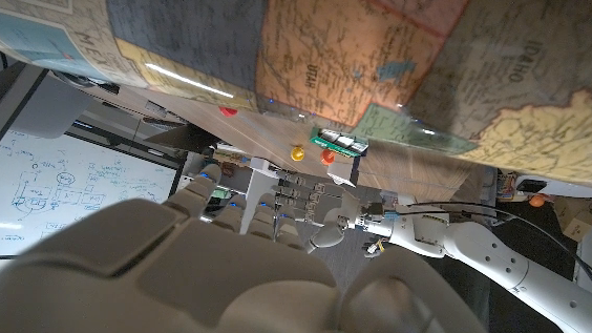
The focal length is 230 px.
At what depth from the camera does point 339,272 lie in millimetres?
1957

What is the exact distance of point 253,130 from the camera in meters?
0.612

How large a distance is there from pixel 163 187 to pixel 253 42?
235.3 centimetres

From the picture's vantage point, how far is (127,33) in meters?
0.136

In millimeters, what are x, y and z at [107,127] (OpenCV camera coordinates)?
(-1418, -268, 1830)

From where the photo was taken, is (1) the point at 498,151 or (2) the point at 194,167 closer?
(1) the point at 498,151

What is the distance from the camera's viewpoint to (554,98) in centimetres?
9.1

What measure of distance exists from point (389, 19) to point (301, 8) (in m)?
0.037

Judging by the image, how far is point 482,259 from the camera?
432 mm

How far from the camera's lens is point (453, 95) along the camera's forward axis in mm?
102

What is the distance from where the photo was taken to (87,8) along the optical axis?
13.5cm

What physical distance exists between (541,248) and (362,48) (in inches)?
81.98

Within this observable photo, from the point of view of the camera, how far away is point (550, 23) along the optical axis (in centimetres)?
8.2

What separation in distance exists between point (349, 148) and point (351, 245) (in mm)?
1834

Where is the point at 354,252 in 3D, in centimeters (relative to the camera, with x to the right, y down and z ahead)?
(50.8, 69.1, 196.5)

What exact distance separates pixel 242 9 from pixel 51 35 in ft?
0.440

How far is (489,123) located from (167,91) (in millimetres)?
194

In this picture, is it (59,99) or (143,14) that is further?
(59,99)

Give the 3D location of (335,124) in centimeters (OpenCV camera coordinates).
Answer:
(2.4, -2.3, 13.9)

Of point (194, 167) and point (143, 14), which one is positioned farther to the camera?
point (194, 167)

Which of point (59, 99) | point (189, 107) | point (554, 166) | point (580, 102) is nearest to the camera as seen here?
point (580, 102)

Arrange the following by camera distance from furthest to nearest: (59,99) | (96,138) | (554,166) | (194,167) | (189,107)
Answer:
(194,167) > (96,138) > (59,99) > (189,107) > (554,166)

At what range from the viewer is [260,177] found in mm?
2091
